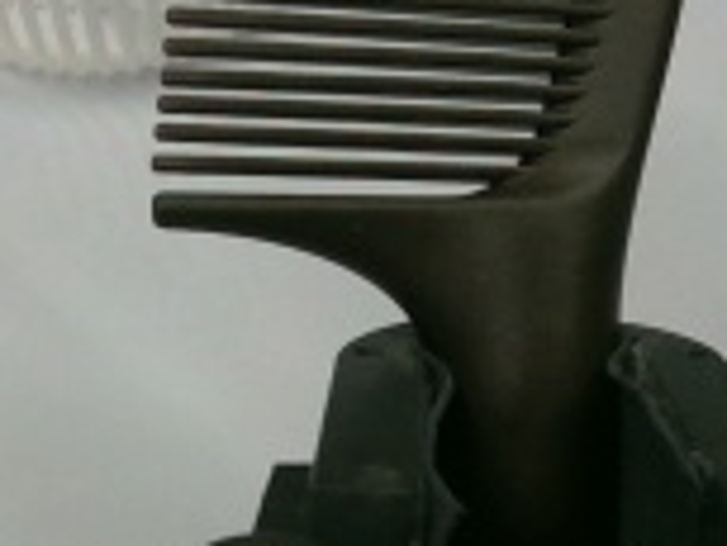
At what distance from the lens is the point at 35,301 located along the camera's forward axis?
9.33 inches

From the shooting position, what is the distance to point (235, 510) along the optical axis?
0.209 metres

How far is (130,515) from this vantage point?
209 mm

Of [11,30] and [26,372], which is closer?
[26,372]

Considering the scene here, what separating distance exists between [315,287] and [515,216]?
0.539ft

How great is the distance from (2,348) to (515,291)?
6.94 inches

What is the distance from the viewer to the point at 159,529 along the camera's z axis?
8.15 inches

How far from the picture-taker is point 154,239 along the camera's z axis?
24.7cm

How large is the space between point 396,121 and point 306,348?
15.2cm

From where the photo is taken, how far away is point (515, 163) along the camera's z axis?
8.0cm

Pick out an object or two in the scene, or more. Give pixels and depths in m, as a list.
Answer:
- comb (477, 45): 0.082 m

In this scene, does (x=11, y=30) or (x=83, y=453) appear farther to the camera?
(x=11, y=30)

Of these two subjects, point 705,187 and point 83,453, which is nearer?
point 83,453

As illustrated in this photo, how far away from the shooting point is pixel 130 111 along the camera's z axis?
269mm

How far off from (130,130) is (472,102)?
19.6 cm

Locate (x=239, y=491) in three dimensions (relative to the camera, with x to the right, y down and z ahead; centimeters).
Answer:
(-2.5, 4.5, 21.2)

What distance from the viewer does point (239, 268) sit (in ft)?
0.797

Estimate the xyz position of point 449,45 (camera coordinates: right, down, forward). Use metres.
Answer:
(0.007, -0.018, 0.082)
